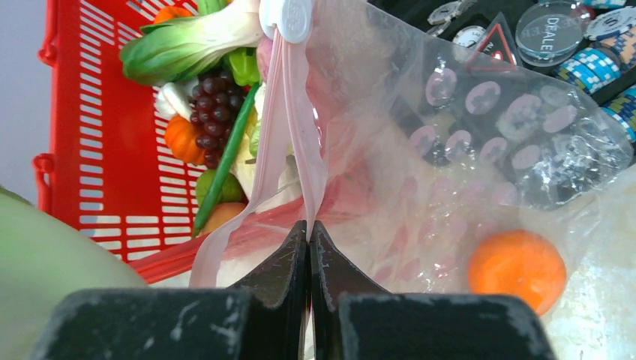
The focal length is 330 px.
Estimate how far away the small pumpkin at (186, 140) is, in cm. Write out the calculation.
Physical size: about 5.2 cm
Edge pixels: (179, 159), (193, 125)
Size in the image = sqrt((193 - 179)^2 + (159 - 125)^2) = 37 px
Depth = focal length * physical size / size in the image = 330 * 5.2 / 37 = 46.4 cm
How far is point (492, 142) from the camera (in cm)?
33.7
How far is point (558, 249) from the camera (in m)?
0.316
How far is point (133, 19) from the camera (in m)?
0.498
